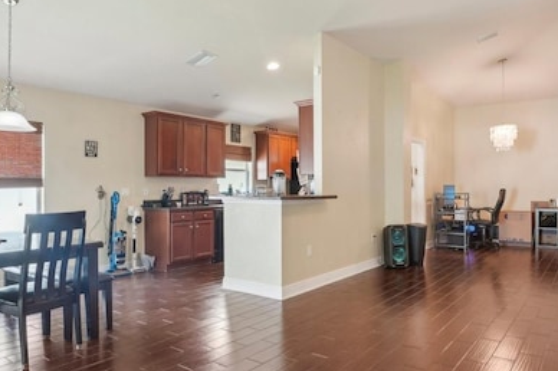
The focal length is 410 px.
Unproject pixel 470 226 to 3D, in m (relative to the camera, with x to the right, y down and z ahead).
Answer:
(3.58, 0.76, 7.38)

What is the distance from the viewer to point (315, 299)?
4216mm

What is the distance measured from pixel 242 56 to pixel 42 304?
141 inches

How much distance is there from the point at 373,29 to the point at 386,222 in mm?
2782

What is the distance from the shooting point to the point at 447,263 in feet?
19.5

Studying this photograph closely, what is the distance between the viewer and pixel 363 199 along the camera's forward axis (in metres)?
5.65

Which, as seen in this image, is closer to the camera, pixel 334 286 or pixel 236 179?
pixel 334 286

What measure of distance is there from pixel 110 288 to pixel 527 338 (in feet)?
10.8

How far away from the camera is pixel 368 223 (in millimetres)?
5792

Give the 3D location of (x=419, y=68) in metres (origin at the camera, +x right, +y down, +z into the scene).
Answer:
(2.24, -1.85, 6.37)

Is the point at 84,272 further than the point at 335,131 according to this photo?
No

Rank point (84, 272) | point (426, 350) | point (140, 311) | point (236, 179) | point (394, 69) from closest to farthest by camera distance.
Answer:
point (426, 350) → point (84, 272) → point (140, 311) → point (394, 69) → point (236, 179)

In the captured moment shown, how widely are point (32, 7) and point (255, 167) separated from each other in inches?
200

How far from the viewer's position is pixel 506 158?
8.37 metres

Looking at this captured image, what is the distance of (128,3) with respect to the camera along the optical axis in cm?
394

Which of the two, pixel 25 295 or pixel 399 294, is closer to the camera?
pixel 25 295

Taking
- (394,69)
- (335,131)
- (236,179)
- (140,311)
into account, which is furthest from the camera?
(236,179)

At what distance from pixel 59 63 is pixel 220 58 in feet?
6.09

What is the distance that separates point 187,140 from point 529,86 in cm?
633

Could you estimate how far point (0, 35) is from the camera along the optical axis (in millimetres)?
4320

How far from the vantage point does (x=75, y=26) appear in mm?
4282

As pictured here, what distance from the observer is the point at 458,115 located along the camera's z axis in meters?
8.94

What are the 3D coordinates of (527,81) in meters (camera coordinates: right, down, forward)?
(4.50, -1.88, 7.11)
